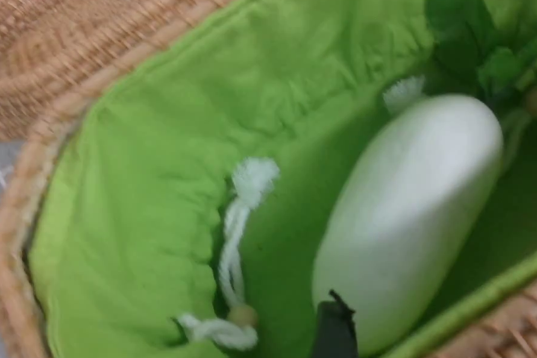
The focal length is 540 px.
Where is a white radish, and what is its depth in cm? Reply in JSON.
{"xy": [425, 173], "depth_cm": 20.5}
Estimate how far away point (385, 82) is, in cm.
26.9
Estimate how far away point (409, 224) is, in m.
0.202
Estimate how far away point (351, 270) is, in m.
0.207
